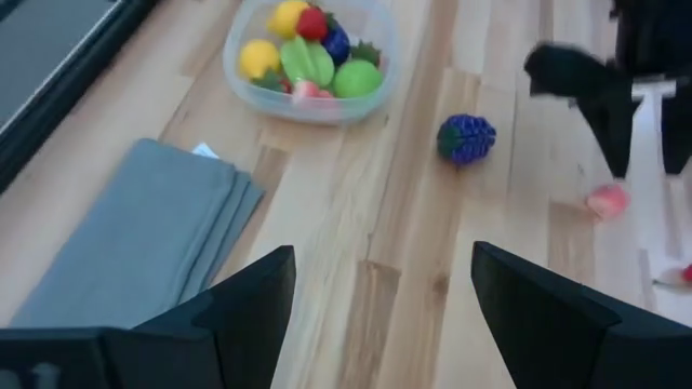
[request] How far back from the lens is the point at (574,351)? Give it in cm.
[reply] 6 cm.
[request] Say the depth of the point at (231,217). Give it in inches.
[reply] 12 in.
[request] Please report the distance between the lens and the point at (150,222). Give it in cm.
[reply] 30 cm.
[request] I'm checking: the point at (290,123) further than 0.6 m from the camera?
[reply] No.
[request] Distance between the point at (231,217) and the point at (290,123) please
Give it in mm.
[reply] 119 mm.
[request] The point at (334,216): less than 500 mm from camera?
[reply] Yes.
